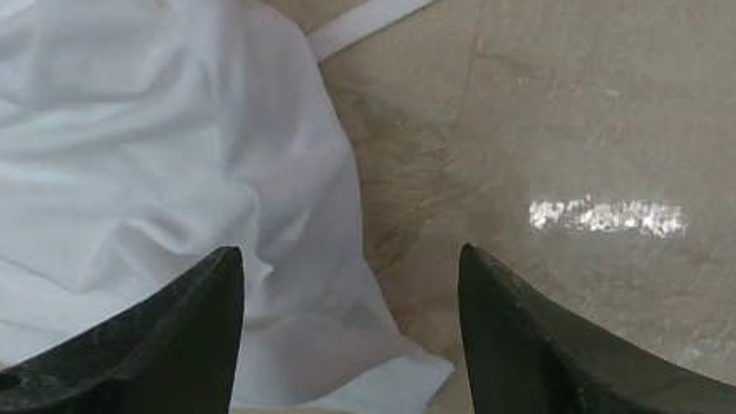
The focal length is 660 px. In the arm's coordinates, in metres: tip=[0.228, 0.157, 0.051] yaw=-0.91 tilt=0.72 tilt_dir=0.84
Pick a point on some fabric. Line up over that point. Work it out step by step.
Fabric: at (52, 113)
Going straight down, the gripper lands at: (364, 236)
Gap right in the picture ≈ -0.080 m
Gap up in the picture ≈ 0.032 m
Picture right, in the arm's axes = (cos(yaw), sin(yaw)) = (cos(-0.91), sin(-0.91)) = (0.614, -0.790)
Picture up, in the arm's axes = (-sin(yaw), cos(yaw)) = (0.790, 0.614)
Move = gap right * picture right + gap up * picture up = -0.080 * (0.614, -0.790) + 0.032 * (0.790, 0.614) = (-0.024, 0.083) m
Target = tip + move = (0.228, 0.157) + (-0.024, 0.083) = (0.204, 0.240) m
Distance to move = sqrt((-0.024)^2 + 0.083^2) = 0.086 m
Already lined up (within 0.02 m)? 0.086 >= 0.02, so no
